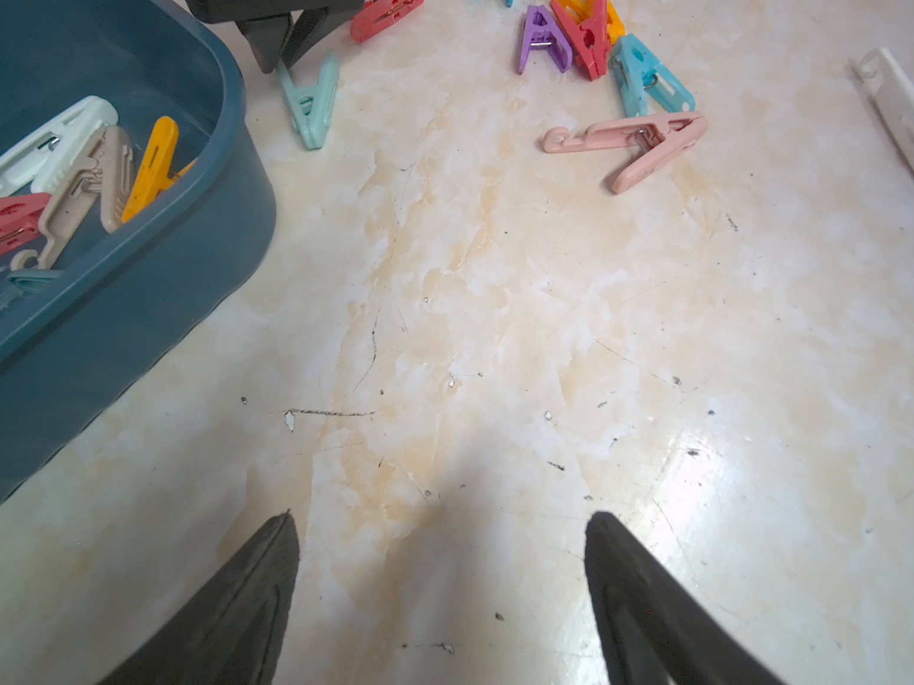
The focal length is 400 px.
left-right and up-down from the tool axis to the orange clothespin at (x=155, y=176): Left: 12.3 cm, up: 6.1 cm.
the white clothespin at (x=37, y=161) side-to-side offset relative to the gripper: Left: 19.6 cm.
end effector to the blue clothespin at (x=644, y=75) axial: 18.2 cm.
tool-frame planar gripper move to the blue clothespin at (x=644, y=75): Right: 11.4 cm, up: 10.1 cm.
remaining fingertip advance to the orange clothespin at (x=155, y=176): 12.2 cm.
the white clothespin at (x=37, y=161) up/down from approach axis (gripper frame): Up: 6.4 cm.
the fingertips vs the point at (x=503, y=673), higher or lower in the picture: Higher.
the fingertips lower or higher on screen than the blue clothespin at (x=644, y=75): Lower.
